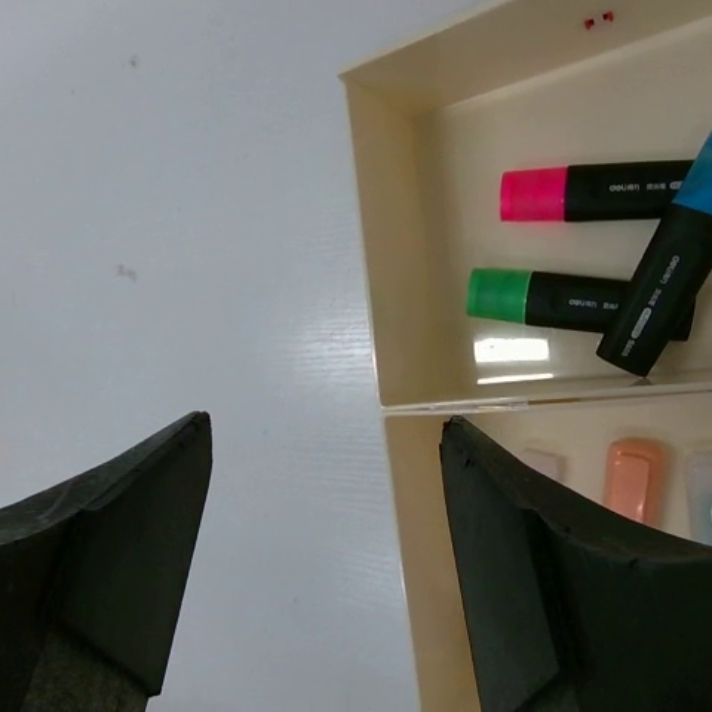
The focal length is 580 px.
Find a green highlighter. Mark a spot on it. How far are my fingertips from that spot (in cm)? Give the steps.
Where the fingertips would meet: pixel (323, 426), depth ≈ 14.9 cm
Green highlighter: pixel (556, 297), depth ≈ 28.3 cm
Forward = object depth − fingertip depth = 28.3 − 14.9 = 13.4 cm
Right of the fingertips ≈ 10.8 cm
Down from the fingertips ≈ -4.6 cm
Total distance = √(forward² + right² + down²) = √(13.4² + 10.8² + (-4.6)²) = 17.8 cm
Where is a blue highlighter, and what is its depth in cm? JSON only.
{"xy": [683, 245], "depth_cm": 24.4}
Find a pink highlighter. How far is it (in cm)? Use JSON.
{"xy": [594, 193], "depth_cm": 27.2}
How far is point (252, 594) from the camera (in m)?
0.426
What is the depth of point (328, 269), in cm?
37.4
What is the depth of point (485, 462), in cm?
10.8
